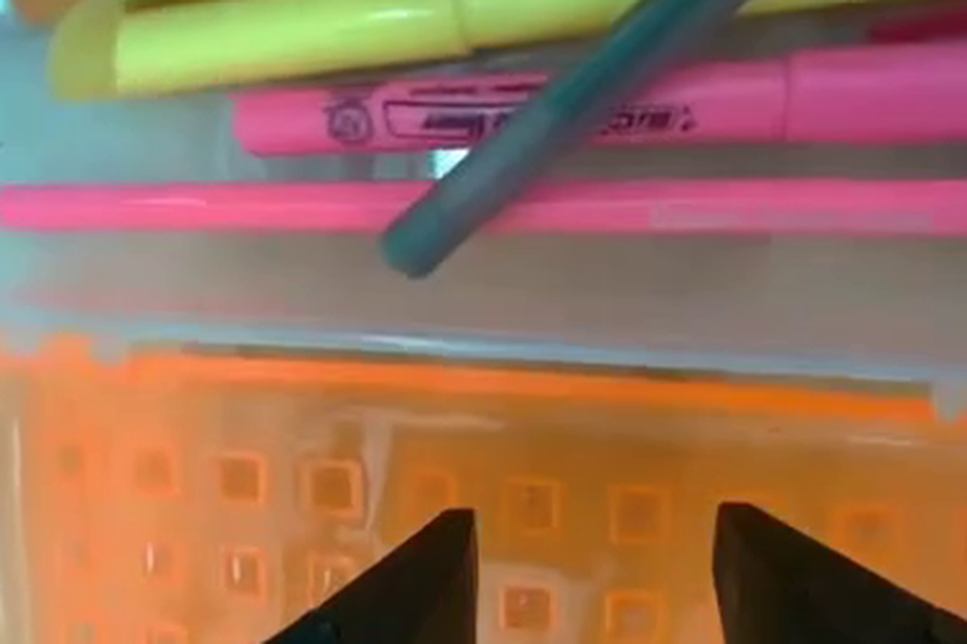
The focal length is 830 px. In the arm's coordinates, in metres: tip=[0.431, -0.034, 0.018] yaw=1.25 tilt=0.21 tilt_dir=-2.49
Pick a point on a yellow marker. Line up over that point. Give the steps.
Yellow marker: at (477, 26)
Where the gripper would land: (619, 492)
Gap right in the picture ≈ -0.017 m
Gap up in the picture ≈ 0.066 m
Picture right, in the arm's axes = (cos(yaw), sin(yaw)) = (cos(1.25), sin(1.25)) = (0.315, 0.949)
Picture up, in the arm's axes = (-sin(yaw), cos(yaw)) = (-0.949, 0.315)
Move = gap right × picture right + gap up × picture up = -0.017 × (0.315, 0.949) + 0.066 × (-0.949, 0.315) = (-0.068, 0.005) m
New position = tip + move = (0.431, -0.034) + (-0.068, 0.005) = (0.363, -0.029) m
Distance to move = √((-0.068)² + 0.005²) = 0.068 m
Already lined up (within 0.02 m)? 0.068 ≥ 0.02, so no
